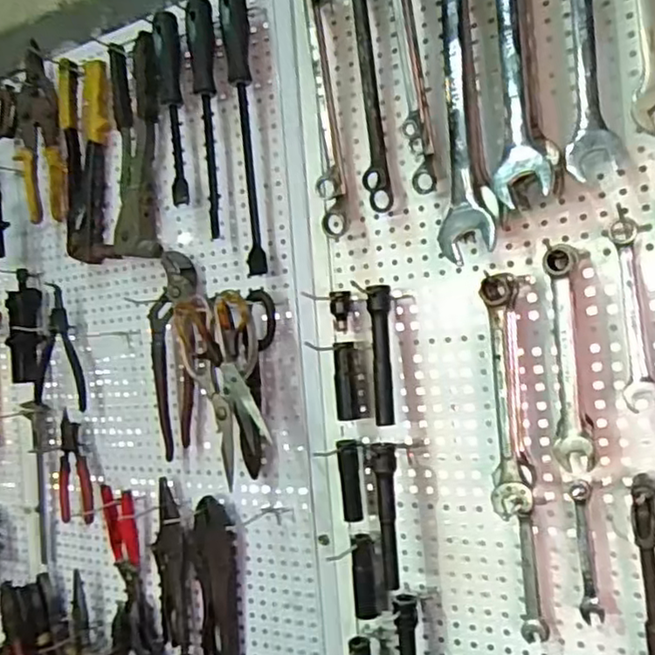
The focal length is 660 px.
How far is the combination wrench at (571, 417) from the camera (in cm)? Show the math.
Edges: (563, 244), (576, 474)
Real size parallel to the image plane ≈ 17.9 cm
Apparent size = sqrt((576 - 563)^2 + (474 - 244)^2) = 230 px
Distance from the camera = focal length * real size / apparent size = 660 * 17.9 / 230 = 51.4 cm
